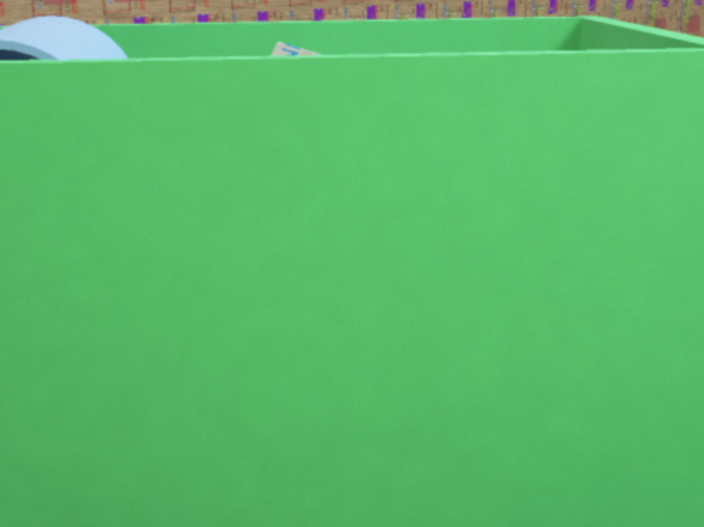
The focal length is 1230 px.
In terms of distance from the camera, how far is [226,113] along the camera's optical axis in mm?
381

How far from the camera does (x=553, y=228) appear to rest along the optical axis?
39.6 cm

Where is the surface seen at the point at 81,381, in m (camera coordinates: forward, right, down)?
(0.399, -0.089, 0.039)

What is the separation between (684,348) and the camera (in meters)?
0.410

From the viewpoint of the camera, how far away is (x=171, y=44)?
1.840ft

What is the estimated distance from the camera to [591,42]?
552mm

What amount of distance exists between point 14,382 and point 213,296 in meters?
0.071

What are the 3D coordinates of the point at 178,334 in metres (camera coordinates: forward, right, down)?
(0.397, -0.056, 0.023)

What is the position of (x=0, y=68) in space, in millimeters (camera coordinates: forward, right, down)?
(373, -107, -60)

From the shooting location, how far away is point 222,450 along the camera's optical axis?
0.408 metres

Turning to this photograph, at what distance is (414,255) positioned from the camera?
0.396 meters

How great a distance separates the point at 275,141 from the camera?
15.11 inches

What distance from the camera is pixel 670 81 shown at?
387 mm

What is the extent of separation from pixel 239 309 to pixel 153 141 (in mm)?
61

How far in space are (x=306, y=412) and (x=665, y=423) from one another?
0.399ft
